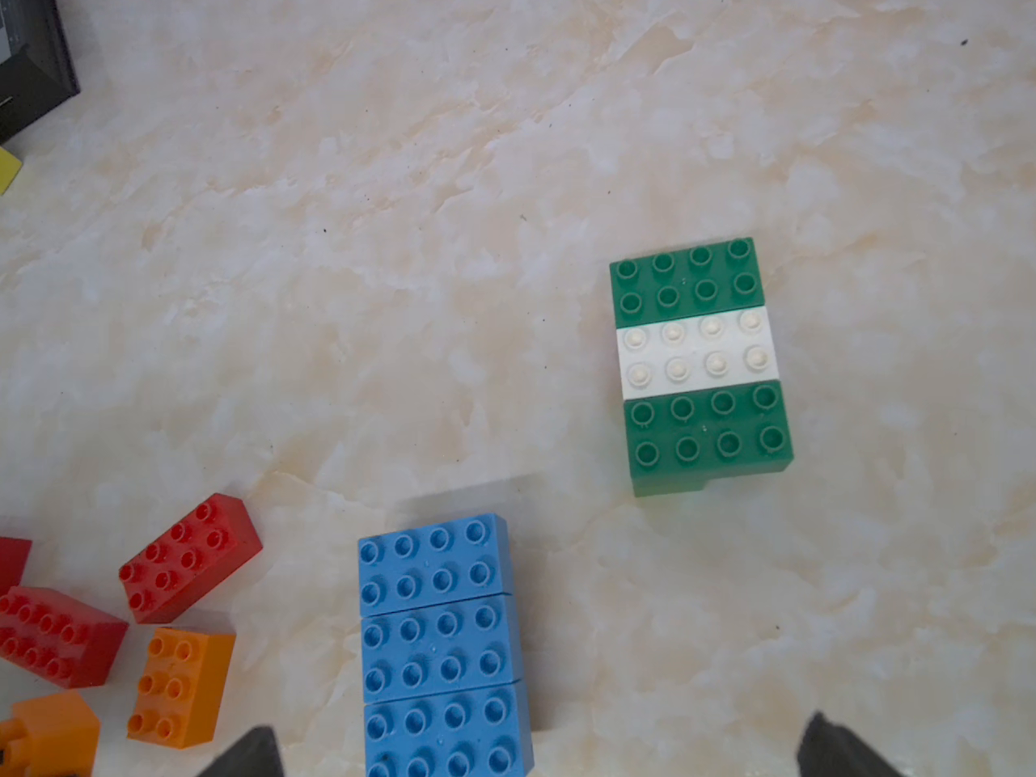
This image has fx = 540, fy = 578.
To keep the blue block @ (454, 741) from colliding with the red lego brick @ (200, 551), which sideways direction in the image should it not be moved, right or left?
Left

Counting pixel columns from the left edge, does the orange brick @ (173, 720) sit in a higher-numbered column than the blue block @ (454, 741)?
No

